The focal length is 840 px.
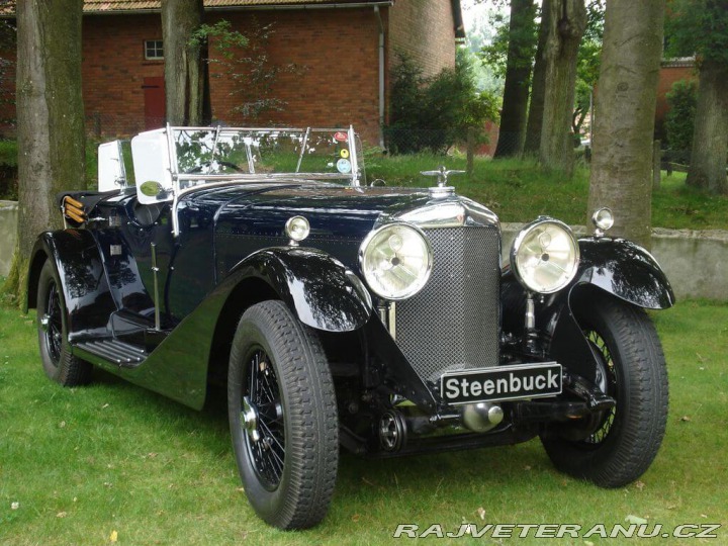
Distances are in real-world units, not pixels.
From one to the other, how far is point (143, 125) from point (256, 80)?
3154mm

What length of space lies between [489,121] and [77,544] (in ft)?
71.8

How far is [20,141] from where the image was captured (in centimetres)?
789

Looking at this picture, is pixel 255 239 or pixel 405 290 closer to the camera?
pixel 405 290

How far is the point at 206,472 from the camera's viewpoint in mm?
4035

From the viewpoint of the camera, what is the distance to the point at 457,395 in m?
3.21

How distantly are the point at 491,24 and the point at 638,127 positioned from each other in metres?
17.5

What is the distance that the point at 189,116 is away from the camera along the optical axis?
12234mm

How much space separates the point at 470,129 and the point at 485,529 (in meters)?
9.97

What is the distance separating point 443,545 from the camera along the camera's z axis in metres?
3.24

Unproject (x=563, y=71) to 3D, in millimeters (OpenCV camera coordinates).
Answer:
(2989, -3020, 12500)

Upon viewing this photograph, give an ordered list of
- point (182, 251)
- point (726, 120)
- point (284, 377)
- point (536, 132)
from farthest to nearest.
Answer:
1. point (536, 132)
2. point (726, 120)
3. point (182, 251)
4. point (284, 377)

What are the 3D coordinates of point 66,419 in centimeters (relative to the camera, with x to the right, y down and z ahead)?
(-171, 84, 479)

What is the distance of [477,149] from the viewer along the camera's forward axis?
19.8 meters

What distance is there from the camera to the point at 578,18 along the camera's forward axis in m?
12.1

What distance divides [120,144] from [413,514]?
3686 millimetres

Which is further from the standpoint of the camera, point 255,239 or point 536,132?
point 536,132

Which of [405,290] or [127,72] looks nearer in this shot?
[405,290]

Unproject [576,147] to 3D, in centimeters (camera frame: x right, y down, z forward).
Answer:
(627, -371, 2461)

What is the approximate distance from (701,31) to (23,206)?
9871 mm

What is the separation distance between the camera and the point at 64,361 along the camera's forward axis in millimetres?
5496

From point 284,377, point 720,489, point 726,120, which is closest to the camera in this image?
point 284,377

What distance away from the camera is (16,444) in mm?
4301
